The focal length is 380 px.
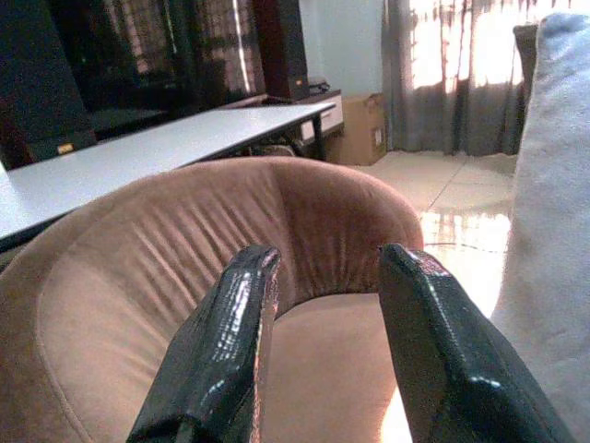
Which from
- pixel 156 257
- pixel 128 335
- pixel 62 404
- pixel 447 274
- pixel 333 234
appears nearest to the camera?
pixel 447 274

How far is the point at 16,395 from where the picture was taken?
39.9 centimetres

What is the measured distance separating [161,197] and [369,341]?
18.86 inches

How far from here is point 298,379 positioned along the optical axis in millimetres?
651

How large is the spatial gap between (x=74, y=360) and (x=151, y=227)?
28.3 cm

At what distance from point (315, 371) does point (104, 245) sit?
1.364 feet

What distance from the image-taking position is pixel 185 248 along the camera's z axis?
0.705 m

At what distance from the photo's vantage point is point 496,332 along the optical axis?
6.6 centimetres

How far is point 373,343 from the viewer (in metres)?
0.693

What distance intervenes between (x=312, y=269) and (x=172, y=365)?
2.662ft

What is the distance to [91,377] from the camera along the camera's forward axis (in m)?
0.441

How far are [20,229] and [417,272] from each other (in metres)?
0.768

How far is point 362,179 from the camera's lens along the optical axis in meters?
0.863

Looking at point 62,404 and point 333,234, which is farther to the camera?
point 333,234

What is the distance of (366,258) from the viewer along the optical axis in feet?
2.803

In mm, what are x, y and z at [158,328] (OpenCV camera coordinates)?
(-232, 172, 615)

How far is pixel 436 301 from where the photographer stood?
2.77 inches

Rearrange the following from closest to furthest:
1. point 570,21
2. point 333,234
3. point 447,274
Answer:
1. point 447,274
2. point 570,21
3. point 333,234

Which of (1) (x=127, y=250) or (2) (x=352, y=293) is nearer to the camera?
(1) (x=127, y=250)

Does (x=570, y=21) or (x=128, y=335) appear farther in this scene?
(x=128, y=335)

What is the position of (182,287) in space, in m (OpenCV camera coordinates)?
(-0.209, 0.115, 0.676)

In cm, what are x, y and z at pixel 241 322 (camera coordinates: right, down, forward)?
(-1.0, 1.8, 6.6)

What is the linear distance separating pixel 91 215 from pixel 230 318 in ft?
2.228
